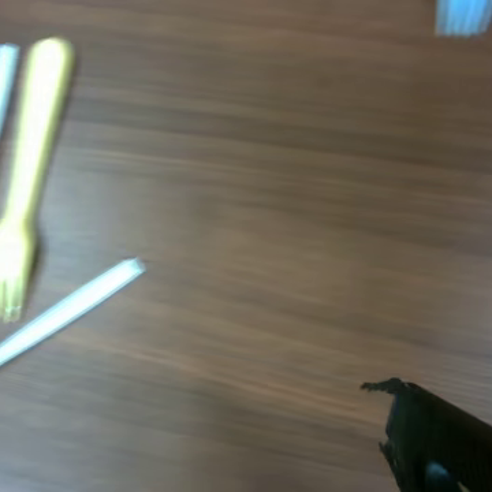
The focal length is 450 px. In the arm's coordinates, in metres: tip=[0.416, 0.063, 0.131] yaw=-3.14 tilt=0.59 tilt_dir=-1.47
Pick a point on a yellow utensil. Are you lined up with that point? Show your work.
Yellow utensil: at (11, 238)
Spot straight below the gripper: (195, 346)
Gap right in the image ≈ -0.101 m
Gap up in the image ≈ 0.056 m
Image right, in the arm's axes = (cos(yaw), sin(yaw)) = (cos(-3.14), sin(-3.14)) = (-1.000, -0.002)
Image up, in the arm's axes = (-sin(yaw), cos(yaw)) = (0.002, -1.000)
Move = gap right × image right + gap up × image up = -0.101 × (-1.000, -0.002) + 0.056 × (0.002, -1.000) = (0.101, -0.056) m
Goal = tip + move = (0.416, 0.063) + (0.101, -0.056) = (0.517, 0.007) m
Length of the move = √(0.101² + (-0.056)²) = 0.115 m
Lined up (within 0.02 m)? 0.115 ≥ 0.02, so no
